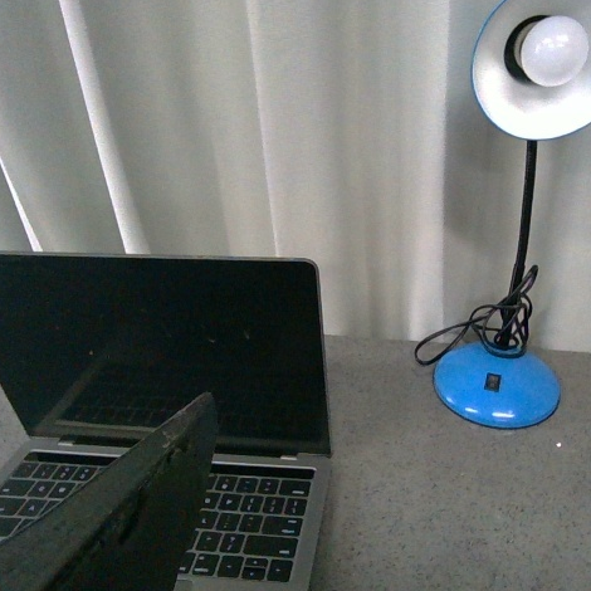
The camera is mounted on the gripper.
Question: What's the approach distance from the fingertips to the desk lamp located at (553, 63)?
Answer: Approximately 12.7 in

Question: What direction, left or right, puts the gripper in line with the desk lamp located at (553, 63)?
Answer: Right

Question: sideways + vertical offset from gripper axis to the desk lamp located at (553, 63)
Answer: Right by 4.8 in, up by 1.4 in

